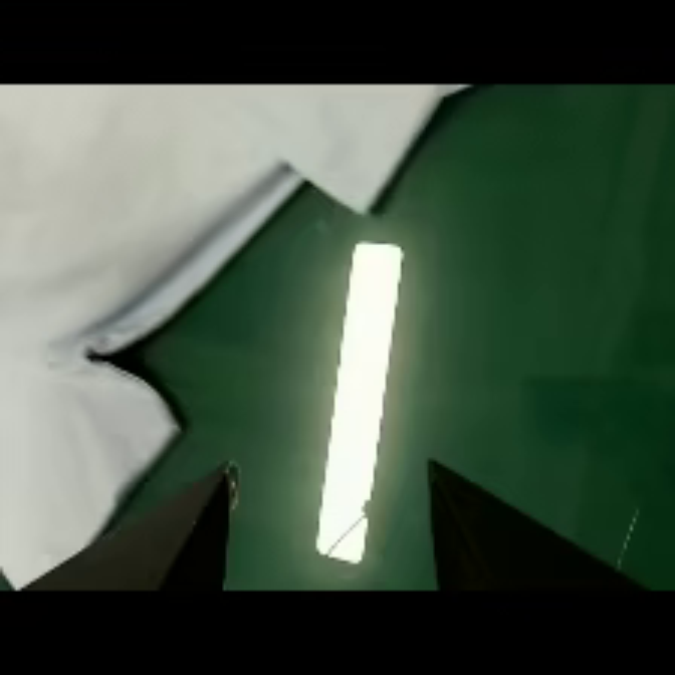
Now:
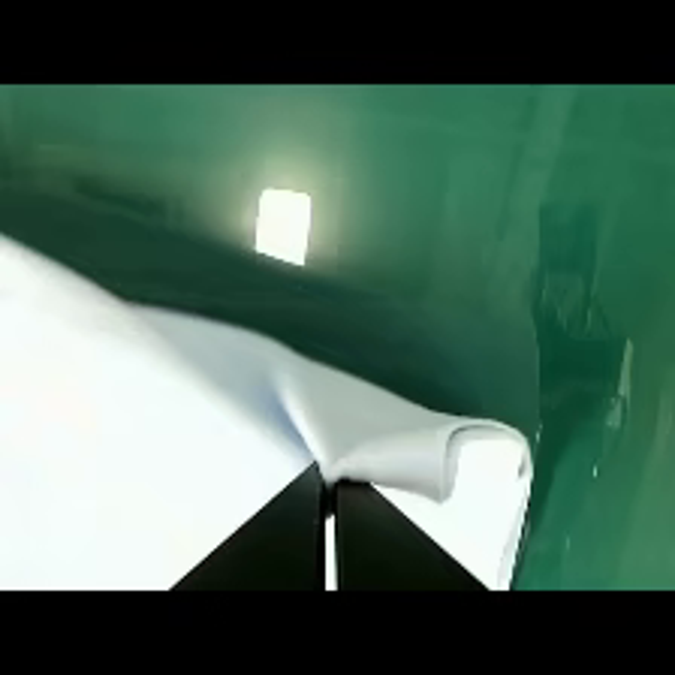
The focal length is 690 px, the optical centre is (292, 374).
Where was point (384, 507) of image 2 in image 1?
on the gripper
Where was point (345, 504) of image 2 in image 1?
on the gripper
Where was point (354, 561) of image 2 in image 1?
on the gripper
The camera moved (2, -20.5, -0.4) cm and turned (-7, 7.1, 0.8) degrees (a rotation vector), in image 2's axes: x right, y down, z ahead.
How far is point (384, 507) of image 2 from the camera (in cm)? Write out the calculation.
Same point in image 1: it moves with the camera, so can't triangulate
Depth ≈ 13.6 cm
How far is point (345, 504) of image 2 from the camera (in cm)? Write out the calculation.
Same point in image 1: it moves with the camera, so can't triangulate
Depth ≈ 13.9 cm
